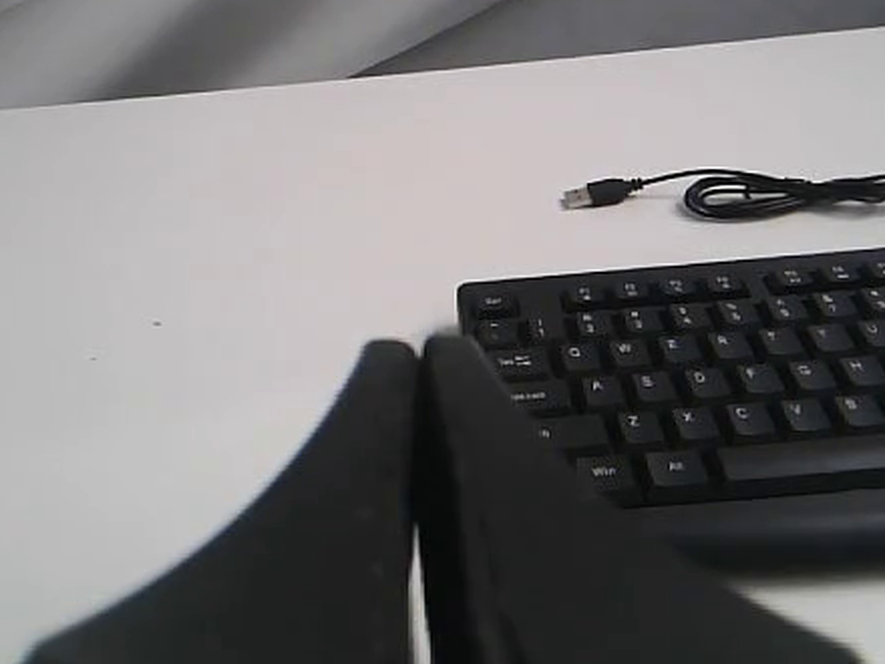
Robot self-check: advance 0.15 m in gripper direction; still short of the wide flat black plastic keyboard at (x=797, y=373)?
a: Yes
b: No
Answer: a
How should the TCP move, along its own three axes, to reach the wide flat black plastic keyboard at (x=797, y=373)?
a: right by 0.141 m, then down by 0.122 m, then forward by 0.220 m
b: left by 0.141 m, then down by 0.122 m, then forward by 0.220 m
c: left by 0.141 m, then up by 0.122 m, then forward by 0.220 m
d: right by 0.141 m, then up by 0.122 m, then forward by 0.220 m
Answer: a
